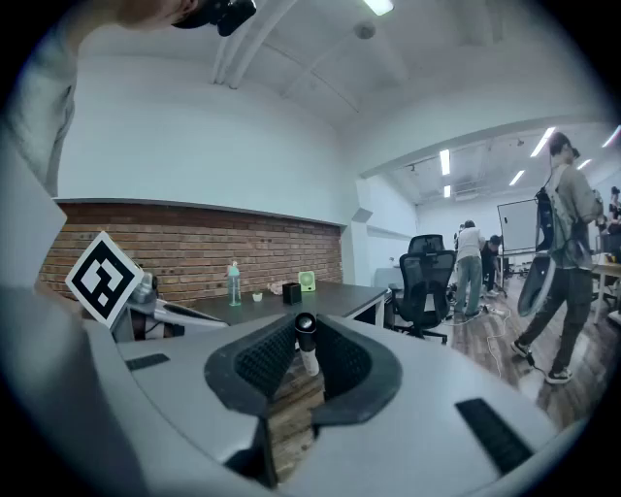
1. Is the holder at 291,291 more than 1.5 ft from where the picture was taken? (Y/N)
Y
2. Can you tell how far the white marker at 306,348 is from the camera in feet? Answer in a sentence.
I'd say 0.3 ft.
3. In terms of distance from the camera, by what margin does the point at 336,197 exceed the point at 296,287 in feet? Tell me briefly.
About 3.1 ft further away.
4. Between the point at 319,115 and the point at 259,263, which is nearer the lens? Answer in a sentence.
The nearer one is the point at 259,263.
5. Estimate the distance from the camera to the point at 436,270. I need it in feet. Tell me briefly.
3.4 ft from the camera.
6. how far away is the white marker at 306,348 from the holder at 291,291
I need it in feet. Tell me briefly.
Estimated: 2.5 ft.
7. Is the point at 402,169 more in the foreground than the point at 393,146? (Y/N)
N
8. How far is the point at 296,287 to the point at 259,263 in feet? Tell me briefly.
About 1.7 ft apart.
